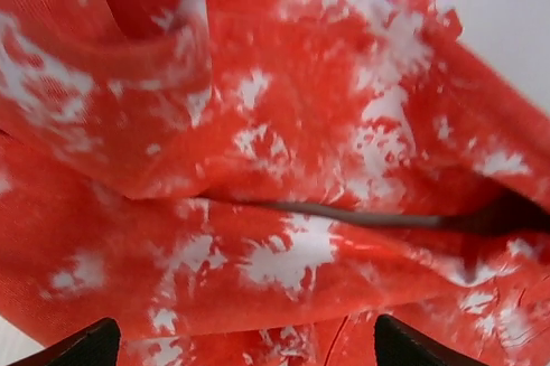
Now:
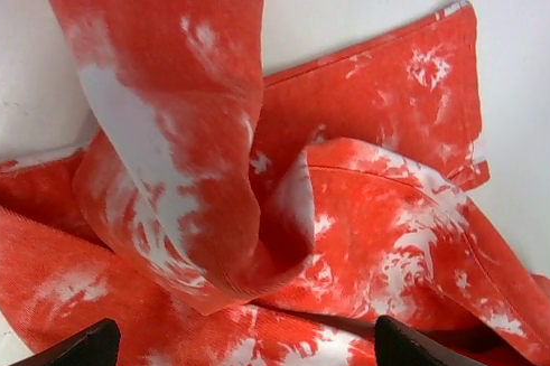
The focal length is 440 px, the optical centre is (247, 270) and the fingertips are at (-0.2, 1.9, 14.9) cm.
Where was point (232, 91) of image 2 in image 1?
out of view
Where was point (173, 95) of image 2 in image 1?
out of view
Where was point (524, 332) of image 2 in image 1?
[529, 167]
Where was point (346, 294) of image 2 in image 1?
[311, 173]
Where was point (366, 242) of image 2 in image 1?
[325, 113]
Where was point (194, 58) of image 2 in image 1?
out of view
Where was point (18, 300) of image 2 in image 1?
out of view
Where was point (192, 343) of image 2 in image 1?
[126, 237]
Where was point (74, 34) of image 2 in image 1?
out of view
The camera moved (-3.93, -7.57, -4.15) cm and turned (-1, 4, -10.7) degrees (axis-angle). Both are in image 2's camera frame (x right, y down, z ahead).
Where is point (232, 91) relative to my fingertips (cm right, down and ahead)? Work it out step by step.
In image 1: out of view, so can't triangulate
Estimated depth ≈ 16.0 cm
Right of the camera = (x − centre x) × depth ÷ focal length = (232 − 247) × 16.0 ÷ 440 = -0.5 cm
Down from the camera = (y − centre y) × depth ÷ focal length = (91 − 270) × 16.0 ÷ 440 = -6.5 cm
Offset = (right, down, depth) − fingertips = (-0.5, -6.5, 16.0) − (-0.2, 1.9, 14.9) = (-0.3, -8.4, 1.1) cm
Between the fingers? no
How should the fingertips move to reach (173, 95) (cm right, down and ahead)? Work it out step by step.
In image 1: out of view, so can't triangulate
Estimated depth ≈ 14.8 cm
Right of the camera = (x − centre x) × depth ÷ focal length = (173 − 247) × 14.8 ÷ 440 = -2.5 cm
Down from the camera = (y − centre y) × depth ÷ focal length = (95 − 270) × 14.8 ÷ 440 = -5.9 cm
Offset = (right, down, depth) − fingertips = (-2.5, -5.9, 14.8) − (-0.2, 1.9, 14.9) = (-2.3, -7.8, -0.1) cm
Between the fingers? no
